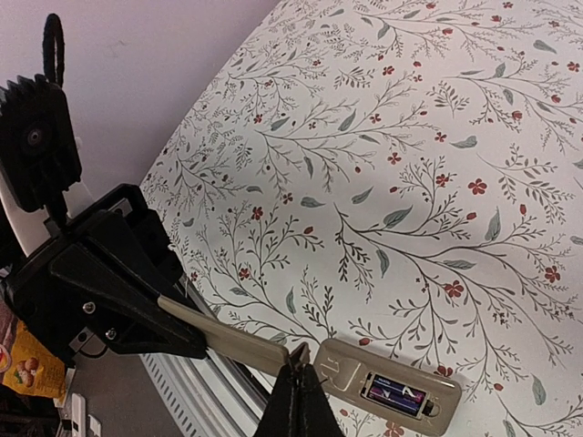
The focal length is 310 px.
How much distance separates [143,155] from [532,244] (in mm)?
706

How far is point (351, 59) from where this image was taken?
401 mm

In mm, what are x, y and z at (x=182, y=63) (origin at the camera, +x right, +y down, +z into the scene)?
(-243, -338, 600)

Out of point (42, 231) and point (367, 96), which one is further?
point (367, 96)

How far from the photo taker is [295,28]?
514 mm

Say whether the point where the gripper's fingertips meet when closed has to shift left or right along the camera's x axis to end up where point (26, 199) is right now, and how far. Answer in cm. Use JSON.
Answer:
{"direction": "left", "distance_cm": 11.2}

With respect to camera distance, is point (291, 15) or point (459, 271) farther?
point (291, 15)

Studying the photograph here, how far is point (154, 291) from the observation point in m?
0.12

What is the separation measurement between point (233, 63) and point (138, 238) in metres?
0.53

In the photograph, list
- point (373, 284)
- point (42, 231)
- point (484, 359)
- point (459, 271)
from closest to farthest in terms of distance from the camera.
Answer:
point (42, 231)
point (484, 359)
point (459, 271)
point (373, 284)

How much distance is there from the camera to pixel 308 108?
0.41 m

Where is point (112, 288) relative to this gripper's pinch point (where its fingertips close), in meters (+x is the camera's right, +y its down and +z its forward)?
(-0.075, -0.023, 0.017)

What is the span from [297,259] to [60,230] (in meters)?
0.24

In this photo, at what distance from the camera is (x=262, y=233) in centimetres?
37.0

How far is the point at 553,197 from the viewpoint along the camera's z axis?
20.6cm

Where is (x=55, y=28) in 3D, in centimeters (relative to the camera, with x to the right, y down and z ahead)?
(-12.7, -10.0, 11.1)

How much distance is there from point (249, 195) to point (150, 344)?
297 mm

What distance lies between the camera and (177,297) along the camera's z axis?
11.6 centimetres

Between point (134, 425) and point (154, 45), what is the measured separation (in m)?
0.71

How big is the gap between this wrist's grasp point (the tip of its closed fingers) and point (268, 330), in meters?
0.24

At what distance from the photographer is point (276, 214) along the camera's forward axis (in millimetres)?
370

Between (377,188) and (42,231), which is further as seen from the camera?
(377,188)

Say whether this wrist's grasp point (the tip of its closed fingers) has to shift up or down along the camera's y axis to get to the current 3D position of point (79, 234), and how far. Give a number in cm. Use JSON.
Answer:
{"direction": "up", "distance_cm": 4.4}

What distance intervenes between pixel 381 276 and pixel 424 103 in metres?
0.20

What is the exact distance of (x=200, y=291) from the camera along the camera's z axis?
15.47 inches

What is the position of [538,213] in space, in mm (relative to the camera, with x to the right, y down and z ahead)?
(212, -3, 210)

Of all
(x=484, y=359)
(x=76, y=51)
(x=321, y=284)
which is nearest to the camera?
(x=484, y=359)
